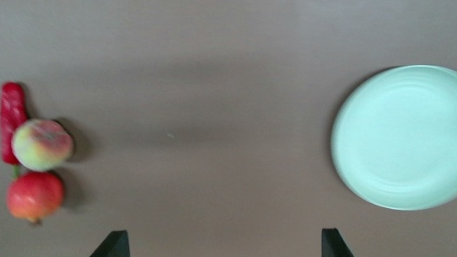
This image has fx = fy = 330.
Prompt: Tell the distance of the fingers tips to the pale green plate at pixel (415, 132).
1: 427mm 2: 227mm
Response: 1: 427mm

